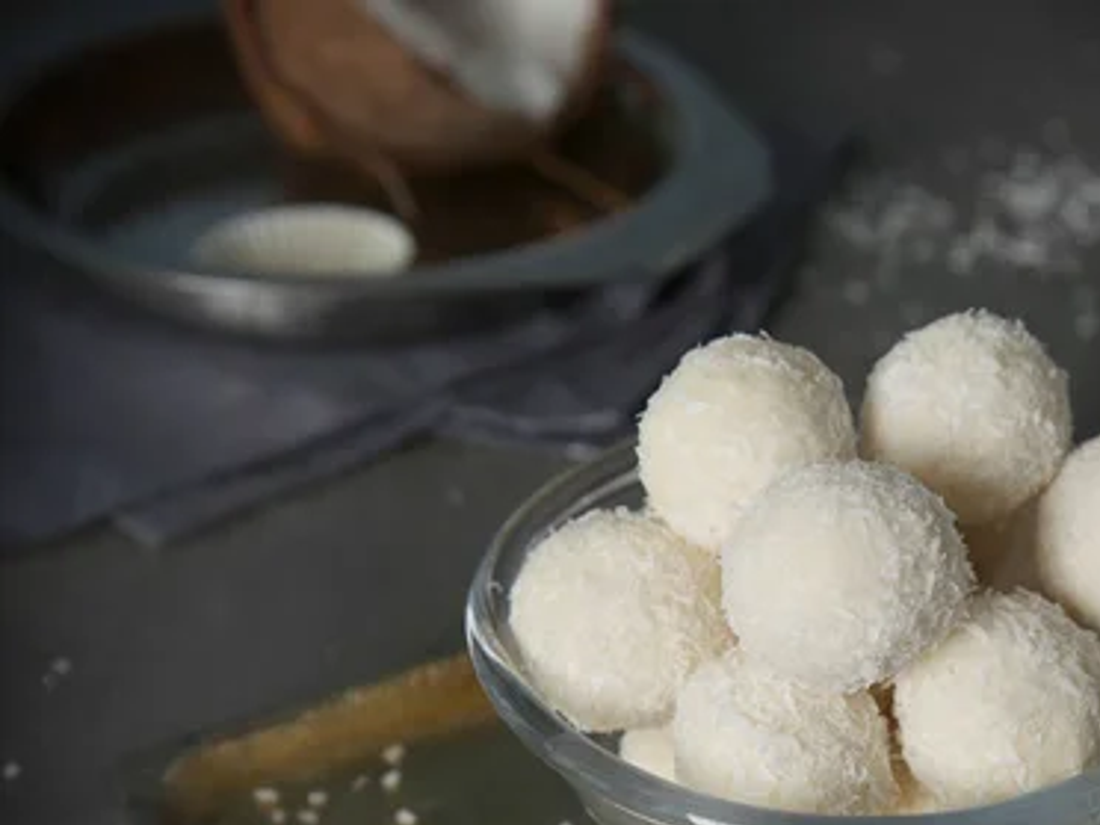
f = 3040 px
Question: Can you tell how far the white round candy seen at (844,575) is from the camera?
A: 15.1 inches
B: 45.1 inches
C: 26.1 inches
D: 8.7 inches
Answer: A

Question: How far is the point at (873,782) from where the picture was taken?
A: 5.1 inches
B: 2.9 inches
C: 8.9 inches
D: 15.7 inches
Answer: D

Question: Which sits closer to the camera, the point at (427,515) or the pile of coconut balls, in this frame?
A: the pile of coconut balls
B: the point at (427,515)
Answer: A

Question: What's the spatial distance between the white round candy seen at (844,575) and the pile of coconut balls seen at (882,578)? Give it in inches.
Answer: 0.2 inches

